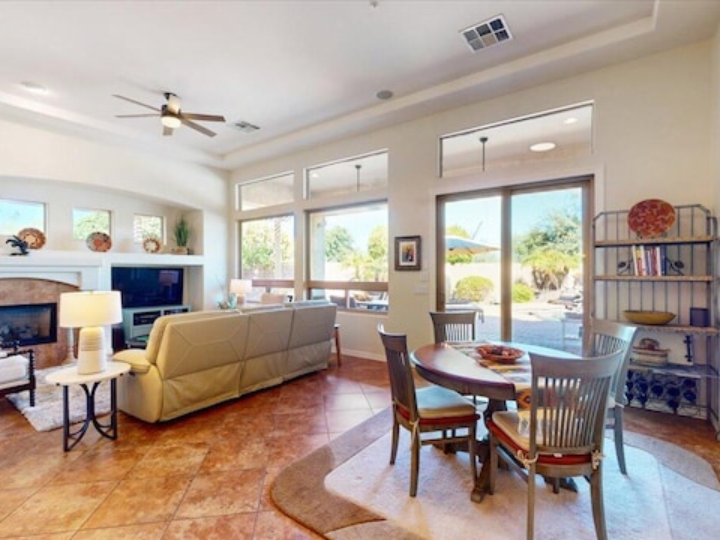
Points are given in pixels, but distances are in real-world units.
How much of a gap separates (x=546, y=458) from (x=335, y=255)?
480cm

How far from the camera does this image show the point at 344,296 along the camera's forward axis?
6.24 metres

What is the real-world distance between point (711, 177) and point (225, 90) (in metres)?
5.15

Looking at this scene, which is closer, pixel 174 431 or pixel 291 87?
pixel 174 431

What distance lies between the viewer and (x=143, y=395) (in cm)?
336

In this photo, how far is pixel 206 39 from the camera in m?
3.62

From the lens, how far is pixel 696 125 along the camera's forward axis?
11.2ft

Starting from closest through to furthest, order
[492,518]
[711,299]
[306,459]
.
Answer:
[492,518]
[306,459]
[711,299]

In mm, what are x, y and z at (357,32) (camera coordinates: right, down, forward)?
(-20, -2181, 3466)

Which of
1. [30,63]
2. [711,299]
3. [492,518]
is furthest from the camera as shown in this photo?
[30,63]

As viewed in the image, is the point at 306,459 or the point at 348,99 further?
the point at 348,99

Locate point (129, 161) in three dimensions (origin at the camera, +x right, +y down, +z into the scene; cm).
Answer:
(-388, -183, 638)

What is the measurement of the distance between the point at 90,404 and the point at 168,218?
5.14 meters

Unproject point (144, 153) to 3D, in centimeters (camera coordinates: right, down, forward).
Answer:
(-373, -201, 656)

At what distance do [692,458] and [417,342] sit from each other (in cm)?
301

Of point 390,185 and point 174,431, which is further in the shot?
point 390,185

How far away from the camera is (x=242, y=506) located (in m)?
2.24

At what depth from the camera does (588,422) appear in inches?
73.3

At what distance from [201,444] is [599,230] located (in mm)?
4199

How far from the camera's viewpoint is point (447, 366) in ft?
7.99

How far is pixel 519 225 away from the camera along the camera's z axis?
14.7 ft

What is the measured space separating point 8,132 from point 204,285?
11.8 ft

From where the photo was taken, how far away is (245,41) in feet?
11.9
